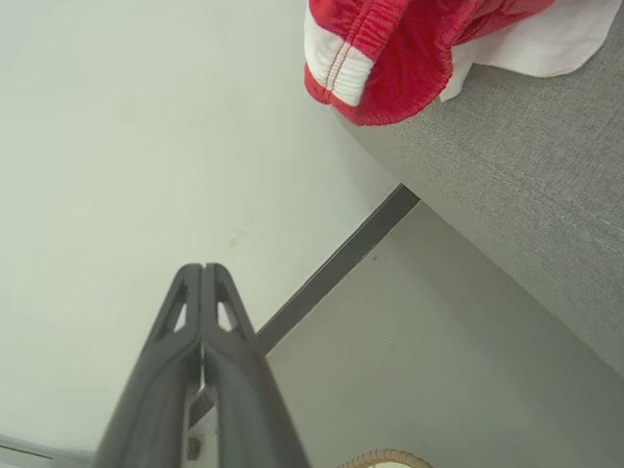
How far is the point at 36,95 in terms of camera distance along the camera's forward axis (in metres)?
0.458

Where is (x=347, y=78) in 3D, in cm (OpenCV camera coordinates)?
(1.4, -6.3, 18.4)

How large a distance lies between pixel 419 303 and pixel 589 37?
0.466 m

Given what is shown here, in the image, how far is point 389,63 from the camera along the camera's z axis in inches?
7.97

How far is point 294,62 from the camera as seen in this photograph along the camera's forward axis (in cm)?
53.8

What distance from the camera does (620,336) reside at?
20.7cm

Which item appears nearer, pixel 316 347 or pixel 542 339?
pixel 542 339

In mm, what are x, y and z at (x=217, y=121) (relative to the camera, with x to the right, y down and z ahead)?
(-121, -145, 546)

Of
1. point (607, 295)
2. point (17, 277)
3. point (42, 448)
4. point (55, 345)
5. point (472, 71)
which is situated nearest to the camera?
point (607, 295)

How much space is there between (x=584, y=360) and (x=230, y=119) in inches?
18.47

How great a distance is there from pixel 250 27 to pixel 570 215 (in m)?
0.413

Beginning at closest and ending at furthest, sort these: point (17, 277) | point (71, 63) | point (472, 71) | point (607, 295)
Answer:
point (607, 295), point (472, 71), point (71, 63), point (17, 277)

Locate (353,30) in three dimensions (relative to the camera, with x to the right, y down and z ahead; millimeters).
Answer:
(15, -78, 176)

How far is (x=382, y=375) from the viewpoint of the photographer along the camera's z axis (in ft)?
2.028

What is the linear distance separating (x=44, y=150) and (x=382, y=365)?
1.773ft

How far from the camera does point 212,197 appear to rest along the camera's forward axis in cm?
60.1

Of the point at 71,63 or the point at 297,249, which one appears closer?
the point at 71,63

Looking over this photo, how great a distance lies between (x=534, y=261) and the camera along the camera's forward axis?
0.802 feet

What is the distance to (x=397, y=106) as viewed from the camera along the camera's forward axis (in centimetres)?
21.5

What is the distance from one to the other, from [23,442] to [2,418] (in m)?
0.085

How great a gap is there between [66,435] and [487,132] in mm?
920

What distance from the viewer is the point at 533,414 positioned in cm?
47.6

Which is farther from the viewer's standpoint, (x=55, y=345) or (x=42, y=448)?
(x=42, y=448)
